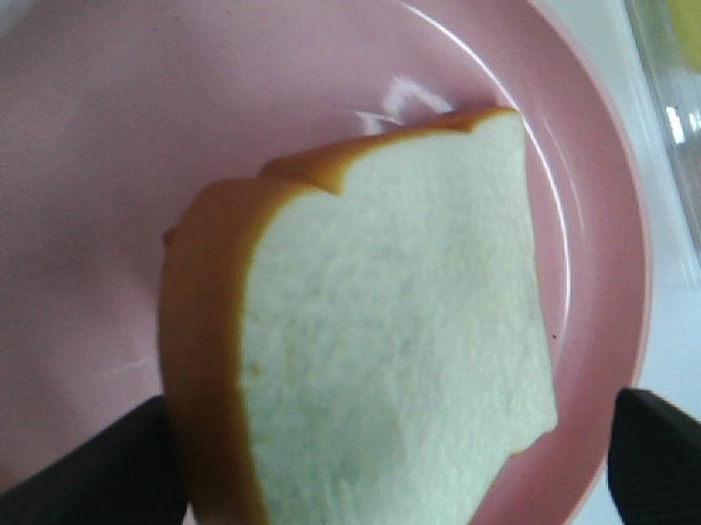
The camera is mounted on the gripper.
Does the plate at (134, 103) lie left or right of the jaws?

Left

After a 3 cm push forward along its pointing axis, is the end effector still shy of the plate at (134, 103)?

Yes

